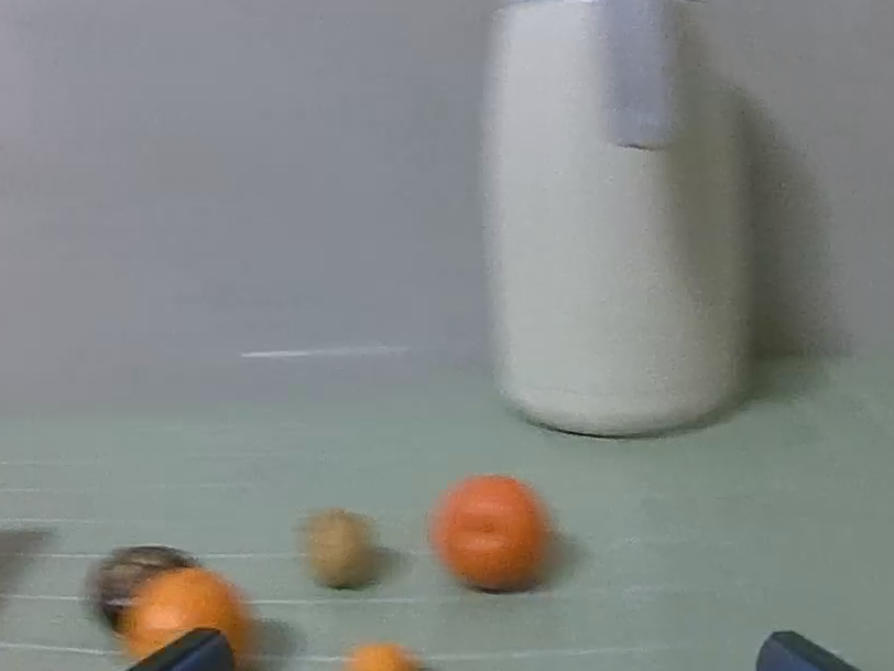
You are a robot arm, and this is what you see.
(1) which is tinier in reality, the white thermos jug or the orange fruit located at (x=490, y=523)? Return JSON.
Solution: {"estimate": "orange fruit"}
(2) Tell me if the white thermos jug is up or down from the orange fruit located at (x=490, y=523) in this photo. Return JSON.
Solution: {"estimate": "up"}
